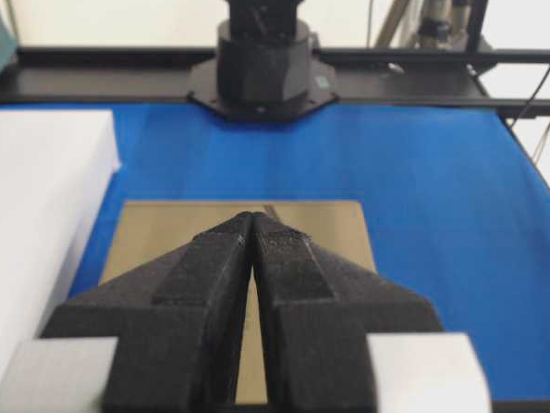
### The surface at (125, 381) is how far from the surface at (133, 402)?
0.3 centimeters

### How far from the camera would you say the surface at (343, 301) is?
9.5 centimeters

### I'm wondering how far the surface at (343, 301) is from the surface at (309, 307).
0.6 centimeters

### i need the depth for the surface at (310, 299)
9.6 centimeters

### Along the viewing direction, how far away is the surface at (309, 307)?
9.3 centimeters

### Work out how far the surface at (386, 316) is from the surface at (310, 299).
1.3 centimeters

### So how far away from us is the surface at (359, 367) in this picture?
8.3 centimeters

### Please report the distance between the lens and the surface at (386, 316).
9.0 centimeters

